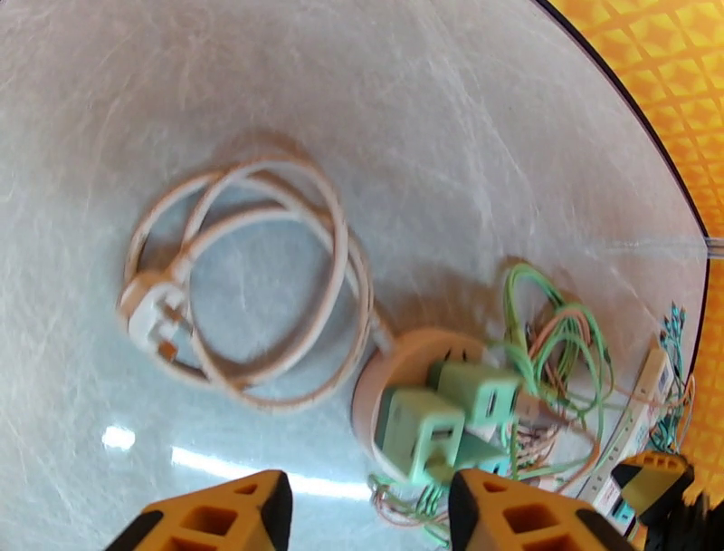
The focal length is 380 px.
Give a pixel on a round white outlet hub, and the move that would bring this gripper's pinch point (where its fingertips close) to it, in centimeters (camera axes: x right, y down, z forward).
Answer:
[407,362], offset (2.2, -0.9, 11.9)

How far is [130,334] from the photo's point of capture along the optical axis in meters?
0.15

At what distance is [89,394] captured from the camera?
0.17m

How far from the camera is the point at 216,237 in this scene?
18.6 cm

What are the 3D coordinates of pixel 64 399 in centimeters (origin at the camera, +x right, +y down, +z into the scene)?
(-17.2, 6.2, 15.8)

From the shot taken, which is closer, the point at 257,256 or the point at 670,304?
the point at 257,256

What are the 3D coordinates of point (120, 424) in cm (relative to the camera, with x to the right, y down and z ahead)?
(-13.9, 7.6, 17.3)

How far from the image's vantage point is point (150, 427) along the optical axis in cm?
18.1

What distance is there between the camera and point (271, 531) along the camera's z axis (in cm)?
7.0

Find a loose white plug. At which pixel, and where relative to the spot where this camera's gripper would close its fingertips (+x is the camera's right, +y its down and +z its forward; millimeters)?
[149,317], offset (-101, -37, 64)

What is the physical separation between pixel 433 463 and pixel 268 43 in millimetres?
251

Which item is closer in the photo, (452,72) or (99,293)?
(99,293)

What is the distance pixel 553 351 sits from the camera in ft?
0.99

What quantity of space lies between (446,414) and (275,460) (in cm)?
11.3

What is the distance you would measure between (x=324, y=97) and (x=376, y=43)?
61 millimetres

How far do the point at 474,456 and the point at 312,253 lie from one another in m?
0.14

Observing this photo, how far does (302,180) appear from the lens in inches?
8.15

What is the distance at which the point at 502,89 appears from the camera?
261 mm

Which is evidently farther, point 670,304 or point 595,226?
point 670,304
